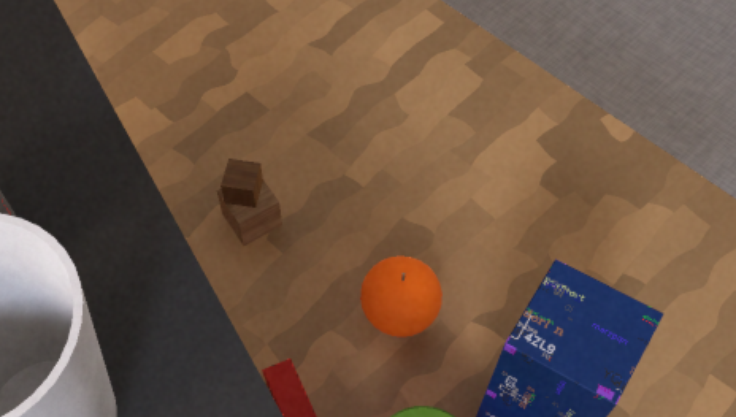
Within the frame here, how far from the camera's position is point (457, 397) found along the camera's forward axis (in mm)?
720

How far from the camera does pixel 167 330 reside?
1.265ft

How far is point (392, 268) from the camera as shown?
2.336ft

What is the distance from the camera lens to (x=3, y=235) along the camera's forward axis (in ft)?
0.99

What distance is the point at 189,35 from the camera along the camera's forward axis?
2.976 ft

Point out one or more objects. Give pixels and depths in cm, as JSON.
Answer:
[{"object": "block", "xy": [289, 395], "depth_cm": 70.3}, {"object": "cube", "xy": [253, 218], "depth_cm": 75.7}, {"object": "box", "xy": [562, 371], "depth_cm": 53.5}]

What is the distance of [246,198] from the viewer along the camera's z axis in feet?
2.46

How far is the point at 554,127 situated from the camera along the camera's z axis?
85.4 cm

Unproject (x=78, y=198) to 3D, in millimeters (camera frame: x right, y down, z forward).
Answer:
(-137, -5, 419)

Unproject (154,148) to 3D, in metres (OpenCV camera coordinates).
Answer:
(-0.199, -0.057, 0.836)

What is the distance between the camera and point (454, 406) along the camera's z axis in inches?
28.20
